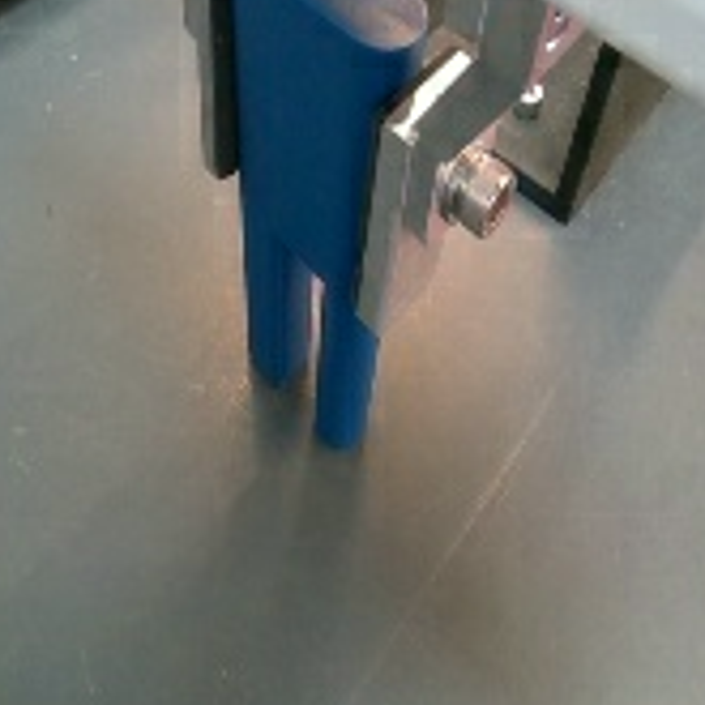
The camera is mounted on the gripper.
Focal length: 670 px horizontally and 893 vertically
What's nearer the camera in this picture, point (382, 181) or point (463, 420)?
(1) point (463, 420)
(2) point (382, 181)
(2) point (382, 181)
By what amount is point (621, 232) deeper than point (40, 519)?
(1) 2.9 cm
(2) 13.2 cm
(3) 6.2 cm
(3) 6.2 cm
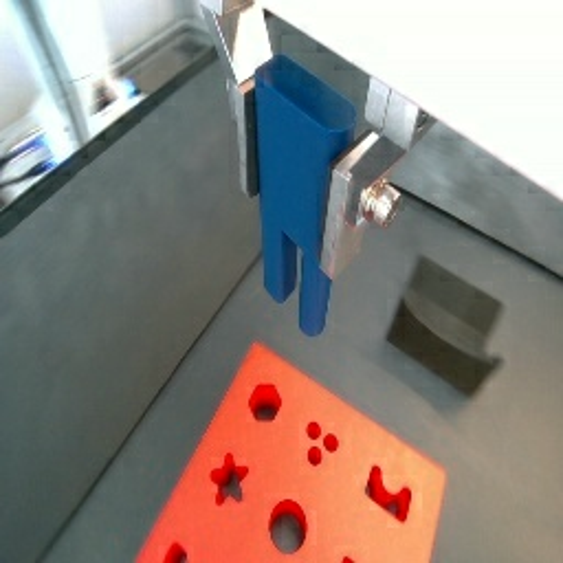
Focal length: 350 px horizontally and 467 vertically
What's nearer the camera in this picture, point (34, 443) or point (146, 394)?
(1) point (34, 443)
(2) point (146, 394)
(1) point (34, 443)
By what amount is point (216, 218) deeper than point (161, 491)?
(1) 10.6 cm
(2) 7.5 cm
(1) 10.6 cm
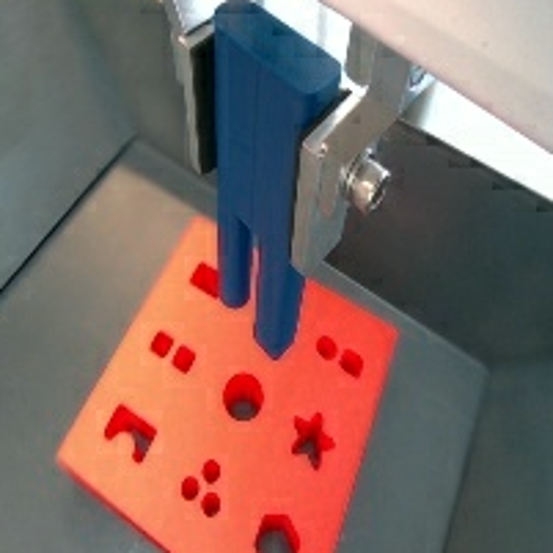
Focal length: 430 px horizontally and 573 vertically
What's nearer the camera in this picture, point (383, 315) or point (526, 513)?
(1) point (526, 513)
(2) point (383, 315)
(1) point (526, 513)
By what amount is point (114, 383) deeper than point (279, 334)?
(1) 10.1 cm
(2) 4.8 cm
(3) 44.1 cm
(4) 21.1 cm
(4) 21.1 cm
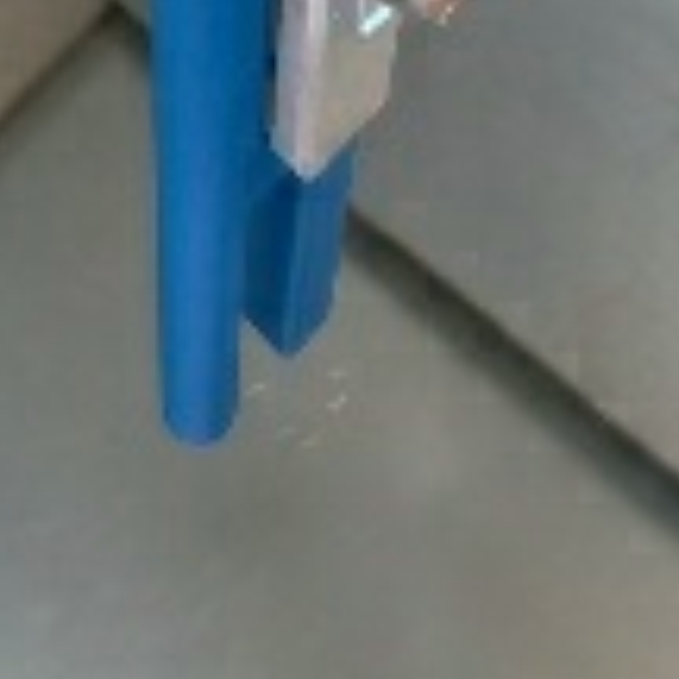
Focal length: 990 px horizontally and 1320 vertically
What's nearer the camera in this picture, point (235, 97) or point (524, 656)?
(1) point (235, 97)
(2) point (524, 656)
(1) point (235, 97)
